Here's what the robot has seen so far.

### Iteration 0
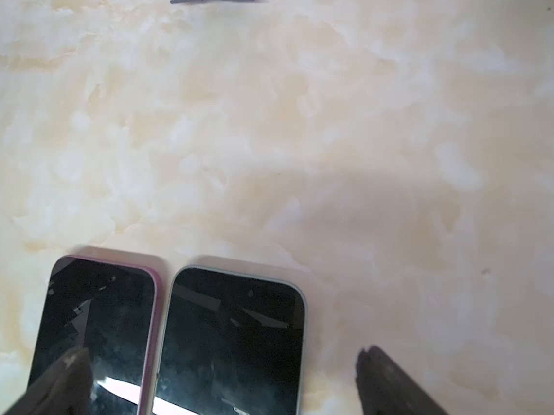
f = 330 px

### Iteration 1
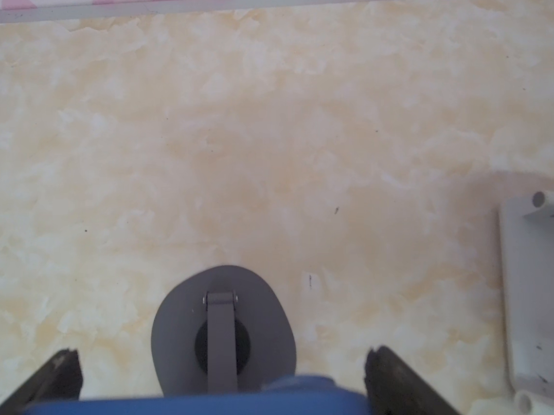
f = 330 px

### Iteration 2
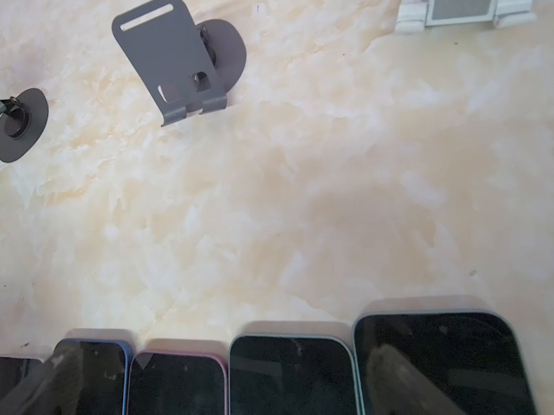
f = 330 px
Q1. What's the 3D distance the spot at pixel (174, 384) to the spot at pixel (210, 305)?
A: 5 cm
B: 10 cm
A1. A

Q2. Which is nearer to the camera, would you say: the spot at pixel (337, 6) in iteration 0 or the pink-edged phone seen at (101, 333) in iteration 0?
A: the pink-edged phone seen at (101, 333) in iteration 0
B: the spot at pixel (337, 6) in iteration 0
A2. A

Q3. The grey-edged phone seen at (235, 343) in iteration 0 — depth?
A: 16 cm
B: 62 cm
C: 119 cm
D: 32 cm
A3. A

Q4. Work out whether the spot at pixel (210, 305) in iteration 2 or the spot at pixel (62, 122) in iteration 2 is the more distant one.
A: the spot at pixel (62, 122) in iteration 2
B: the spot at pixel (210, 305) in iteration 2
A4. A

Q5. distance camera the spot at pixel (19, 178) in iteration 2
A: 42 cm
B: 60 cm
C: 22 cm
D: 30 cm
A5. D

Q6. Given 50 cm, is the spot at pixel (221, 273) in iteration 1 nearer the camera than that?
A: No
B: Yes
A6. B

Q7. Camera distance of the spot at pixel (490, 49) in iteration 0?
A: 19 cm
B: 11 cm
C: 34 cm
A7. A

